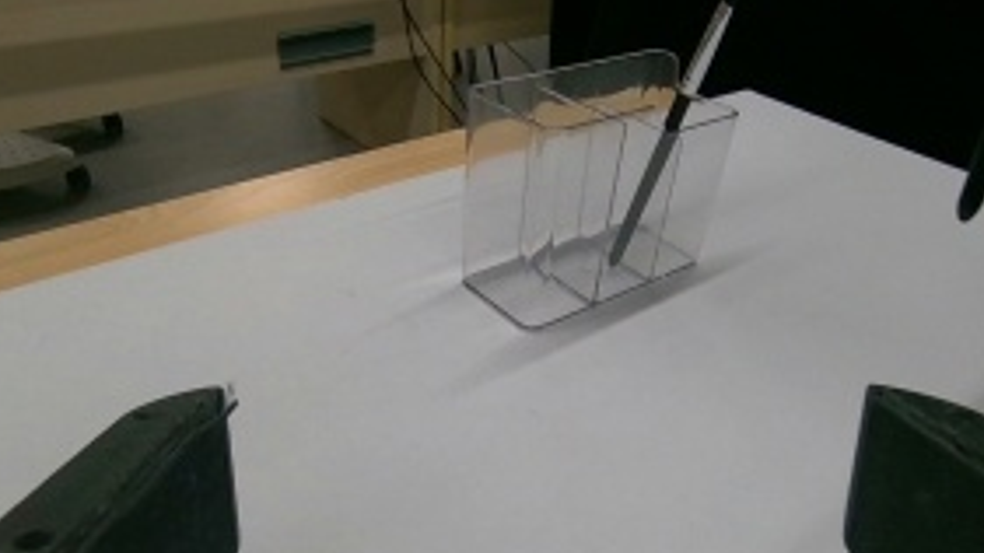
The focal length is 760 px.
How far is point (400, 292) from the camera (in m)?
0.394
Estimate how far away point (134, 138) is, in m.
2.040
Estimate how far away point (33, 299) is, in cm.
37.5
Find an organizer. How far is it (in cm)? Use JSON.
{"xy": [527, 250], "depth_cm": 34.4}
